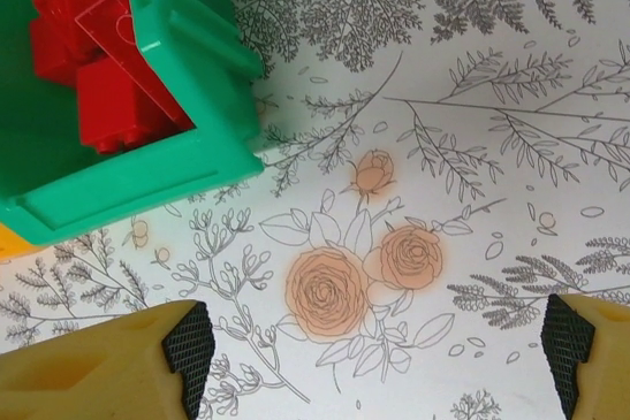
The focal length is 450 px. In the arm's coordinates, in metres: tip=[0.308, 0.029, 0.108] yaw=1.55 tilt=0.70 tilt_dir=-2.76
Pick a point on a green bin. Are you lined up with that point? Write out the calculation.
Green bin: pixel (174, 22)
Where the gripper would land if lowered vertically: (449, 276)
Gap right in the picture ≈ -0.077 m
Gap up in the picture ≈ 0.088 m
Picture right, in the arm's axes = (cos(yaw), sin(yaw)) = (cos(1.55), sin(1.55)) = (0.021, 1.000)
Picture up, in the arm's axes = (-sin(yaw), cos(yaw)) = (-1.000, 0.021)
Move = gap right · picture right + gap up · picture up = -0.077 · (0.021, 1.000) + 0.088 · (-1.000, 0.021) = (-0.090, -0.075) m
Target = tip + move = (0.308, 0.029) + (-0.090, -0.075) = (0.218, -0.046) m
Distance to move = √((-0.090)² + (-0.075)²) = 0.117 m
Lined up (within 0.02 m)? 0.117 ≥ 0.02, so no
